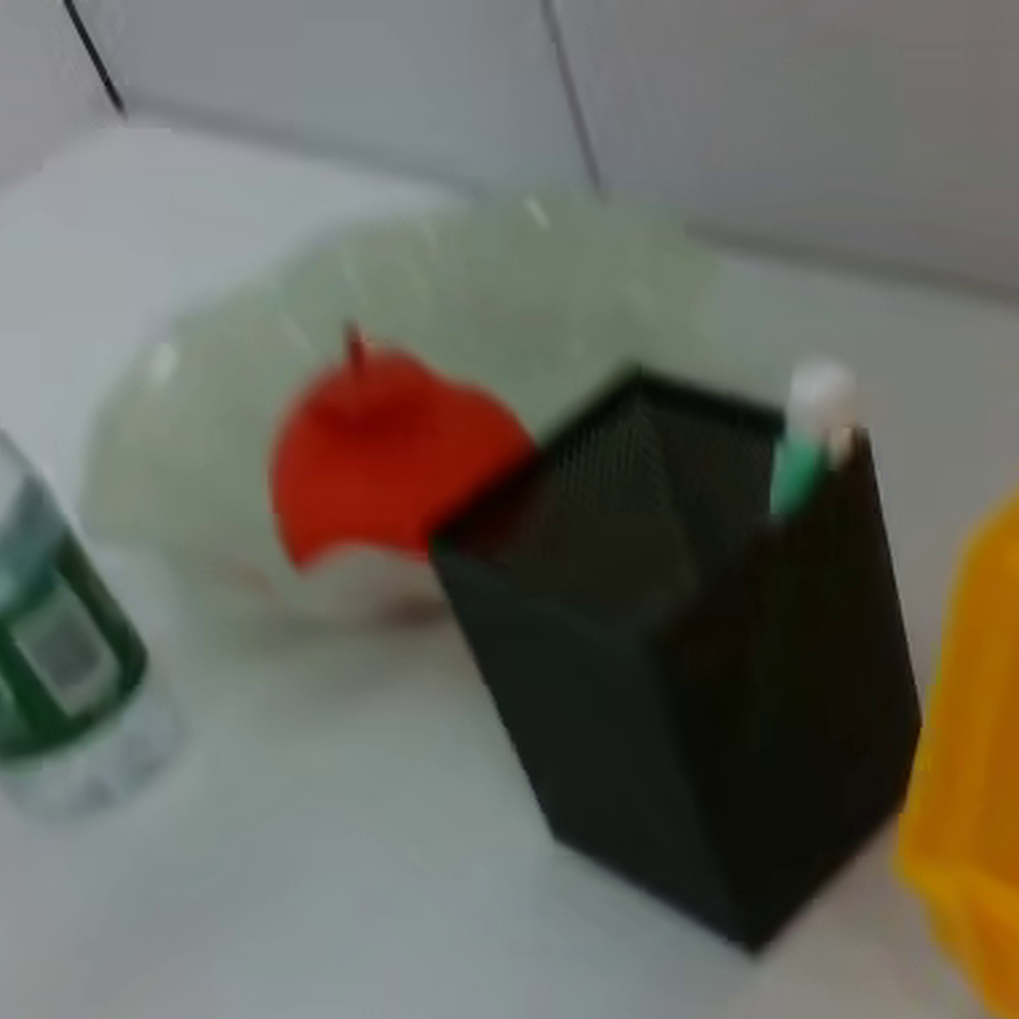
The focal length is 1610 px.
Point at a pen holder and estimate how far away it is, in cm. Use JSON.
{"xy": [696, 667], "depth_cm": 32.6}
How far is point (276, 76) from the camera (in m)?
0.802
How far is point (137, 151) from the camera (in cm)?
89.1
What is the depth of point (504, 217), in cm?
59.8
